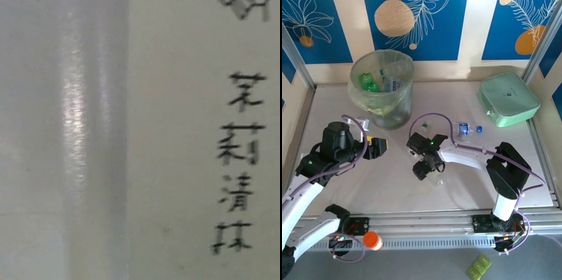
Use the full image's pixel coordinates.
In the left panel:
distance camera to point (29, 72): 12.1 cm
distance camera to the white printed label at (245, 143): 6.2 cm
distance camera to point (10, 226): 13.6 cm
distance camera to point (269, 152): 6.3 cm
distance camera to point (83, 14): 11.6 cm
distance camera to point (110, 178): 13.0 cm
